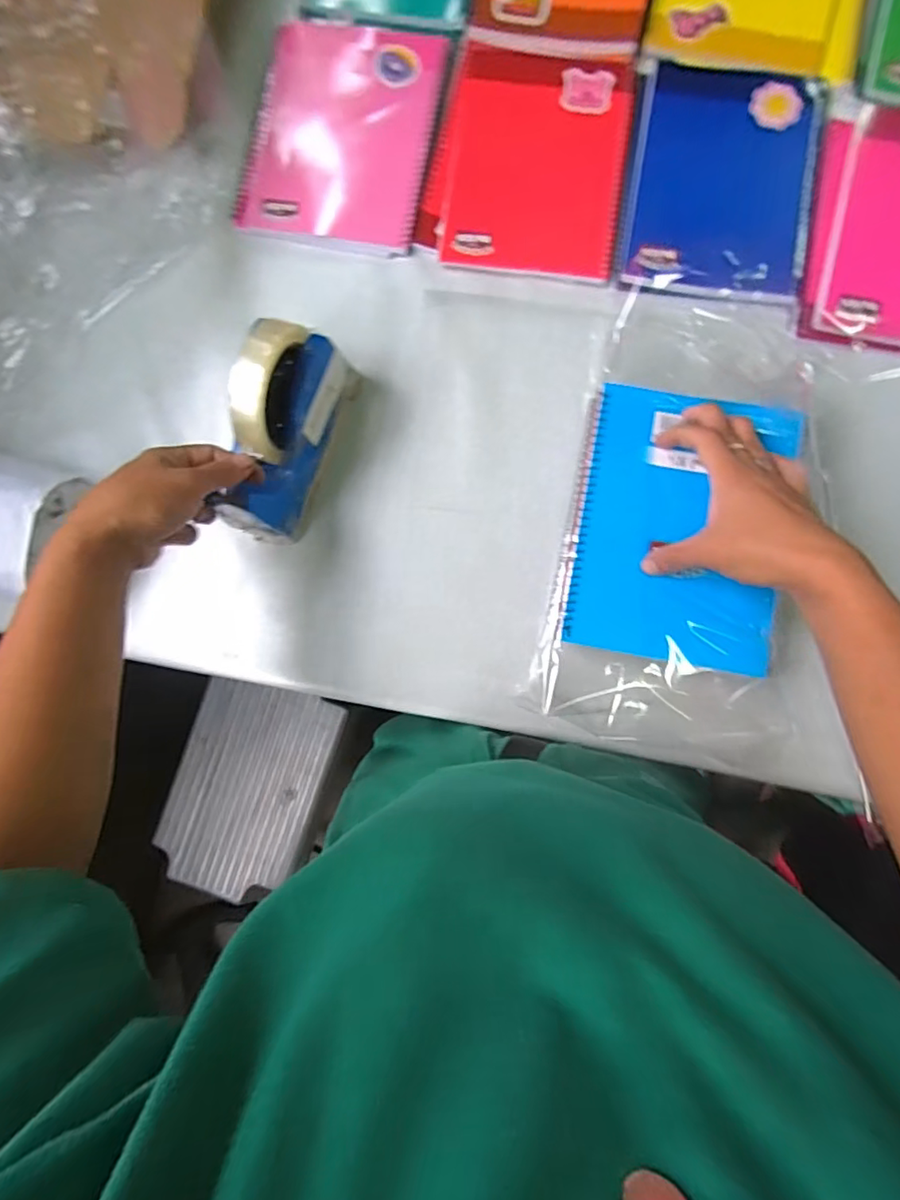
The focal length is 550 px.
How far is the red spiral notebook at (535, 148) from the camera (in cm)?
47.2
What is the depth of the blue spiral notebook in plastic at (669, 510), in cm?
39.8
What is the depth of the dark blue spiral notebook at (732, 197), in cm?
46.4
